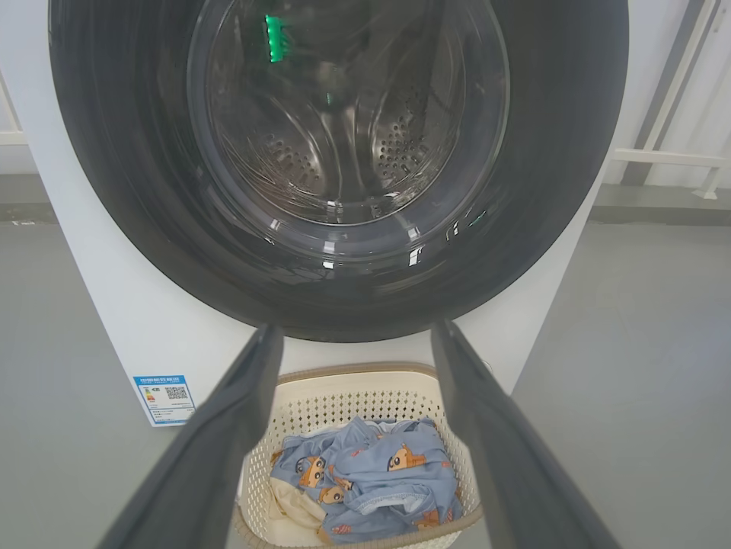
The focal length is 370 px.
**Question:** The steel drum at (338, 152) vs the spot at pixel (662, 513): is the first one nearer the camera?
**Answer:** Yes

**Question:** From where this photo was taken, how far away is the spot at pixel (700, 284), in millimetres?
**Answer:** Close to 1028 millimetres.

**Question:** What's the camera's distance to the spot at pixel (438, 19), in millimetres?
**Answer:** It's about 328 millimetres away.

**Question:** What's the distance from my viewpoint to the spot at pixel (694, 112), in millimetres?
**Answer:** That's 1127 millimetres.

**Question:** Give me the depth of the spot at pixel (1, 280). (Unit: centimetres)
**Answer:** Maybe 85.2 centimetres.

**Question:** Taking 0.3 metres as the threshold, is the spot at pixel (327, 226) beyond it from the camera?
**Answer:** Yes

